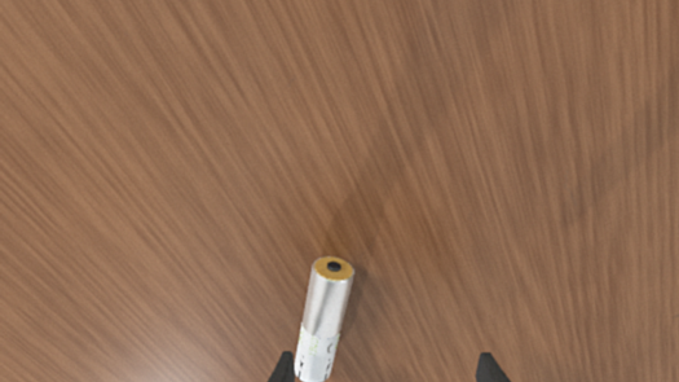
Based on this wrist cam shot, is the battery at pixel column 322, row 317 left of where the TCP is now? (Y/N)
Y
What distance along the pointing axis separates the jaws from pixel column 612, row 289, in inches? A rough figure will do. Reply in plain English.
The forward offset of pixel column 612, row 289 from the gripper's fingertips along the gripper's axis is 1 in.
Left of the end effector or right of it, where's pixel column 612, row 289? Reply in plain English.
To grasp pixel column 612, row 289, the jaws have to slide right.
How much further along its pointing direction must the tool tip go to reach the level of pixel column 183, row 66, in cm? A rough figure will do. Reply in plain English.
The forward distance from the fingertips along the gripper's pointing direction to pixel column 183, row 66 is 2 cm.
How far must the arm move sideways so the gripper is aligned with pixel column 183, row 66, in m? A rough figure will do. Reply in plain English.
The off-center distance of pixel column 183, row 66 from the gripper centerline is 0.06 m to the left.
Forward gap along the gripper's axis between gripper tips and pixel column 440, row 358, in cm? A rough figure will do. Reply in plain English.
Only counting the approach direction, pixel column 440, row 358 is forward of the fingertip plane by 2 cm.
